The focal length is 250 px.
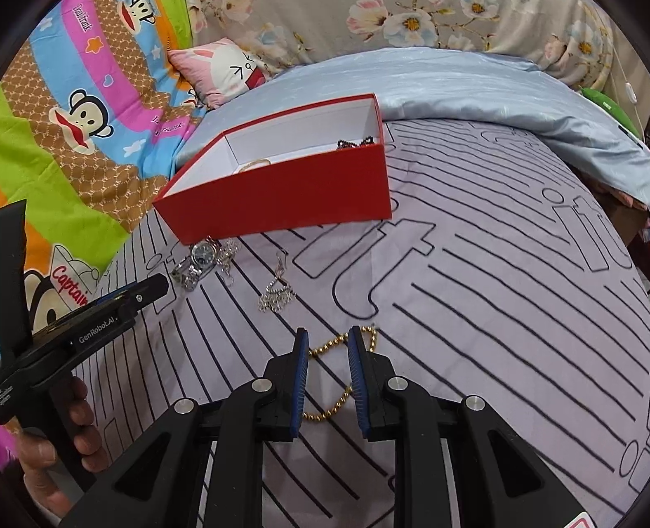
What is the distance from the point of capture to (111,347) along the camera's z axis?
0.19 m

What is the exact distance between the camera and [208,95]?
73.5 centimetres

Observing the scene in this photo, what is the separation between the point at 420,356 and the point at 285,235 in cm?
14.8

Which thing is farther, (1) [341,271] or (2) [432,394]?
(1) [341,271]

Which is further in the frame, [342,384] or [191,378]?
[191,378]

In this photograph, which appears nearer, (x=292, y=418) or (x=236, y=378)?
(x=292, y=418)

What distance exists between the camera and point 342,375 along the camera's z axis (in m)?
0.13

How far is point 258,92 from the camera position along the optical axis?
714 millimetres

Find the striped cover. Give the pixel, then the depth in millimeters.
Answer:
(489, 285), 139 millimeters

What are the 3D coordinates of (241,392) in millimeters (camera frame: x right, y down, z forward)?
(-26, 40, 70)

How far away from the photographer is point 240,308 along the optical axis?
0.18 meters

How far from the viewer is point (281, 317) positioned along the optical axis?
16.7 cm

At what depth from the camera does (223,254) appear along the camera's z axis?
228 millimetres

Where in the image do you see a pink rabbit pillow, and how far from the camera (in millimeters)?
[226, 71], 724 millimeters

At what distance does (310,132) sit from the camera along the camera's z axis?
31.9 centimetres

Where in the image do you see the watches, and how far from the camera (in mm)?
[201,260], 218 mm

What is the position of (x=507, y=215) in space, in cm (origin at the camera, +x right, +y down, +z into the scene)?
(14.9, -4.1, 16.8)

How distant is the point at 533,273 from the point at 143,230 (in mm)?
474

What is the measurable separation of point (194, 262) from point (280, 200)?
98 mm

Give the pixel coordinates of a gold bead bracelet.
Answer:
(346, 375)

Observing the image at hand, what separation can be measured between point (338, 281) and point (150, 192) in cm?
48.0
